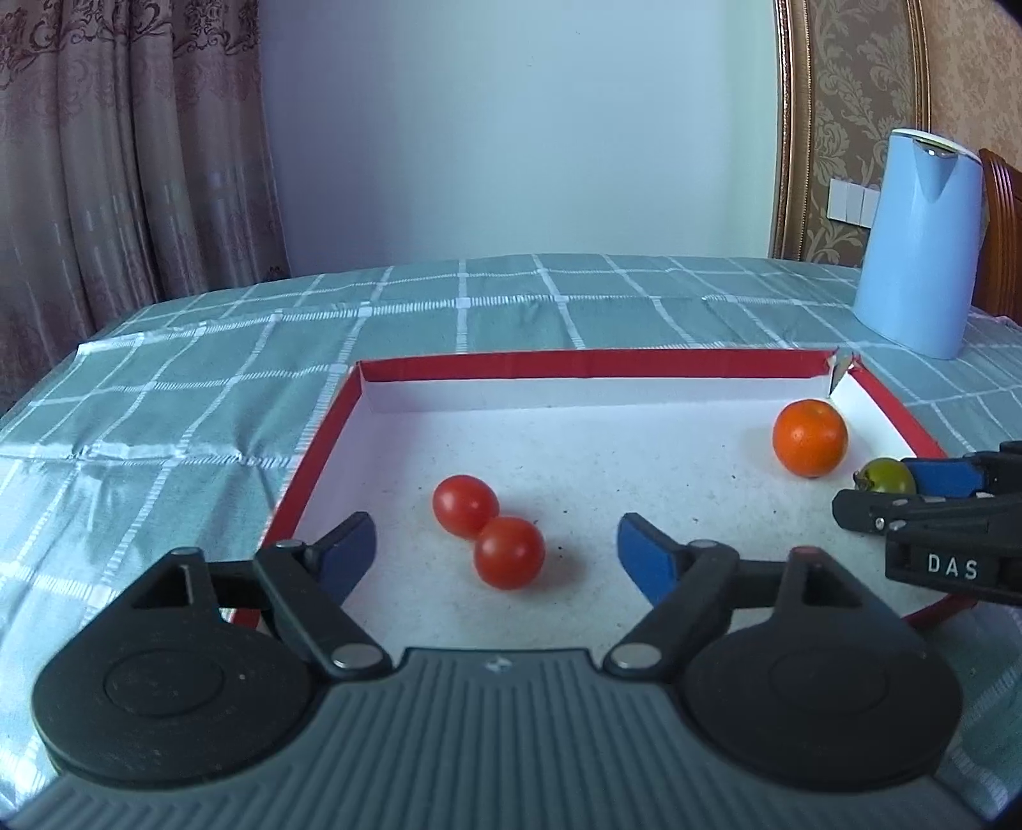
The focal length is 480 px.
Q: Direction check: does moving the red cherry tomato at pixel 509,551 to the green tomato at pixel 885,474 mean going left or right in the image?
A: right
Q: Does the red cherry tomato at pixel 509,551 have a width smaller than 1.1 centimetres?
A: no
